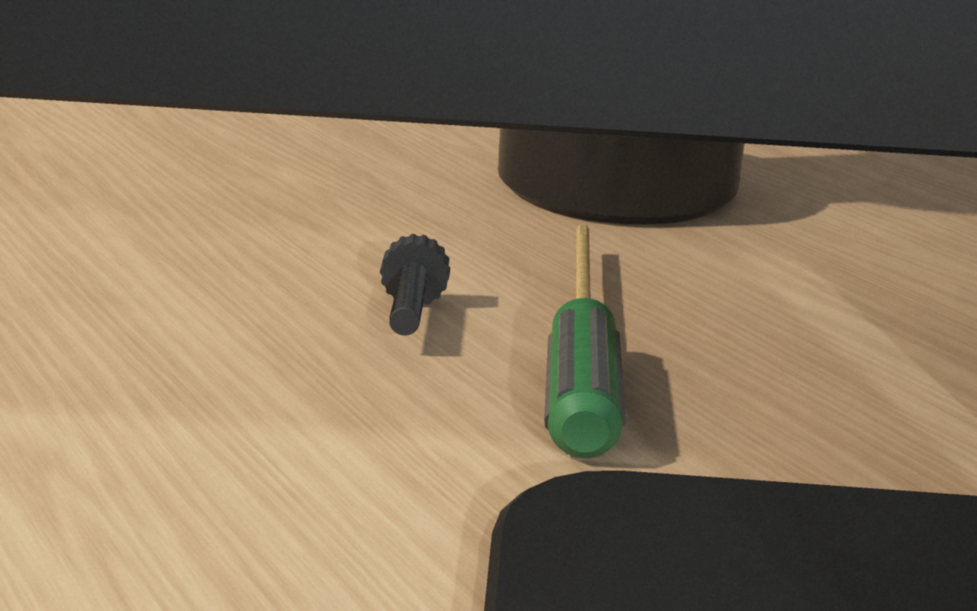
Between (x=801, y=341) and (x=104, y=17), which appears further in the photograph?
(x=801, y=341)

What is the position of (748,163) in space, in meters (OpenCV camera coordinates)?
(0.100, -0.054, 0.511)

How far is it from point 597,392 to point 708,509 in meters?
0.041

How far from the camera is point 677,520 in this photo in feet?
0.848

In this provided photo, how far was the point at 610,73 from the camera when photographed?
0.507ft

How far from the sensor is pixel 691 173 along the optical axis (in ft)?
1.430

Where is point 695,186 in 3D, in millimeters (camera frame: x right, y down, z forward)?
(68, -39, 439)

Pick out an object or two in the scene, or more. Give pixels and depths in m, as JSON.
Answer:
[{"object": "screwdriver", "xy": [584, 370], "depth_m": 0.301}]

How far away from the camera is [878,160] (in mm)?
524

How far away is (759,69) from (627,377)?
0.189m

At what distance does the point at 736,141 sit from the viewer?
158 millimetres

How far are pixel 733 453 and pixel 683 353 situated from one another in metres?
0.052

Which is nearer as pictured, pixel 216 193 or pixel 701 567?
pixel 701 567

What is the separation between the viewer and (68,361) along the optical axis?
0.330 m

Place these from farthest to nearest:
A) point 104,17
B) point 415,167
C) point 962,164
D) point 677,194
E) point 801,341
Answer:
point 962,164 > point 415,167 > point 677,194 > point 801,341 > point 104,17

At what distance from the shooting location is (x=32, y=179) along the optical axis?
0.455 meters

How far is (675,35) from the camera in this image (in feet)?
0.500
